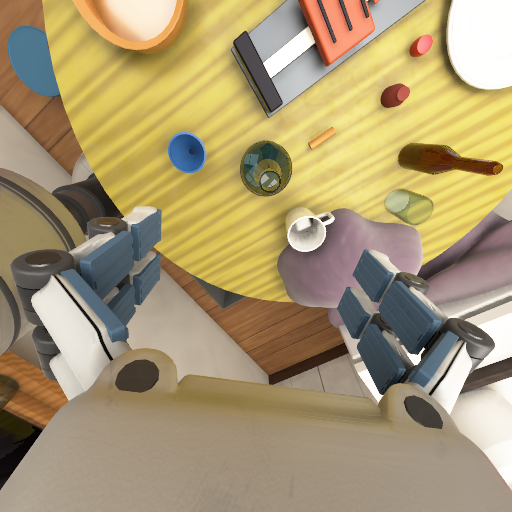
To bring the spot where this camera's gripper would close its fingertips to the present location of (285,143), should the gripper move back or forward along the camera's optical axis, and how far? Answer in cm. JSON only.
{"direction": "forward", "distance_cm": 40.0}

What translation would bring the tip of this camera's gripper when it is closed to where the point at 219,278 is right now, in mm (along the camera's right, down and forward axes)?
(-113, 63, 571)

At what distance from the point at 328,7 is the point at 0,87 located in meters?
1.538

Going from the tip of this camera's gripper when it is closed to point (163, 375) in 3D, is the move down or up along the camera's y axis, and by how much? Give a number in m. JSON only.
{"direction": "down", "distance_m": 0.019}

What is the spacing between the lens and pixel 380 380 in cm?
11.1

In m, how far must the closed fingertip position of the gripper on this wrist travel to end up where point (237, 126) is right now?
0.486

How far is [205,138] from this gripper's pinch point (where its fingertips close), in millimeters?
494

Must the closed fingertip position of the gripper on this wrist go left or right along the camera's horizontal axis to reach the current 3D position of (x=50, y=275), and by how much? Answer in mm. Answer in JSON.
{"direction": "left", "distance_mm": 62}

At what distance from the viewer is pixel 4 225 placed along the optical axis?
39.9 centimetres

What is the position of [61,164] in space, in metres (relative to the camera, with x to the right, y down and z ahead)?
(-1.038, -0.488, 1.263)

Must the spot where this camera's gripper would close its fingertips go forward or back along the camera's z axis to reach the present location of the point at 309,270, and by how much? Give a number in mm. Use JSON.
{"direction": "forward", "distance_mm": 430}

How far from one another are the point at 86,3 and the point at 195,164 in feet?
0.984

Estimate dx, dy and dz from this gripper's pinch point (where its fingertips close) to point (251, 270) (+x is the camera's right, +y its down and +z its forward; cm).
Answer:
(-1.5, 3.8, 55.9)

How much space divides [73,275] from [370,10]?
644 mm

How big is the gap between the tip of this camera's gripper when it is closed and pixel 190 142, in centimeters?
46.2

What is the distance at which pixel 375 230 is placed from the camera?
23.85 inches

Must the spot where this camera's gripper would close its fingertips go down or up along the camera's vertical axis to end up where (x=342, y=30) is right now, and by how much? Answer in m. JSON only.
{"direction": "up", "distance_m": 0.397}

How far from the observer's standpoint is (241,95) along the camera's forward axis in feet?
1.657

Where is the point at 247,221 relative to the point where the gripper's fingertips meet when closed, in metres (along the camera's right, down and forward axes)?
(-0.025, -0.098, 0.487)

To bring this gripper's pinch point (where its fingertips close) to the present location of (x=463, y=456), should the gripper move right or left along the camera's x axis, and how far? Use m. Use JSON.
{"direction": "right", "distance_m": 0.037}
